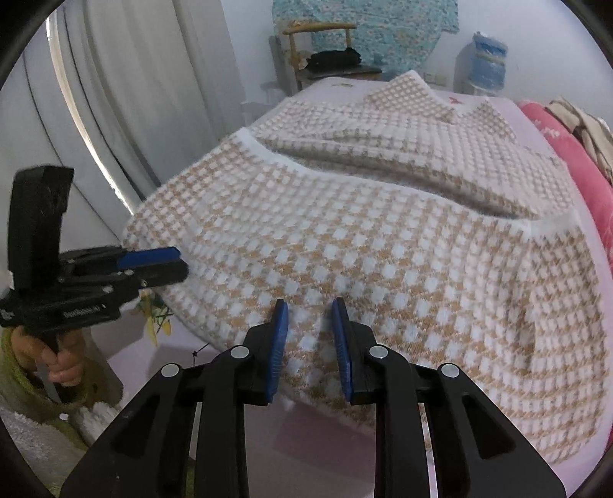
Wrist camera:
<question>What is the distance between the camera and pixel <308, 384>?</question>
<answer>~11.0 cm</answer>
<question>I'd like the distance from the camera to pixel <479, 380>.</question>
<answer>~8.8 cm</answer>
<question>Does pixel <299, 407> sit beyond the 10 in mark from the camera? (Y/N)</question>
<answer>N</answer>
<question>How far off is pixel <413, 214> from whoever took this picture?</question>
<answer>~15.1 cm</answer>
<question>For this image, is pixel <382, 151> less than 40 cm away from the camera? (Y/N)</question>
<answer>Y</answer>
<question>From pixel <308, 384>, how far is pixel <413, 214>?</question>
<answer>~12.8 cm</answer>
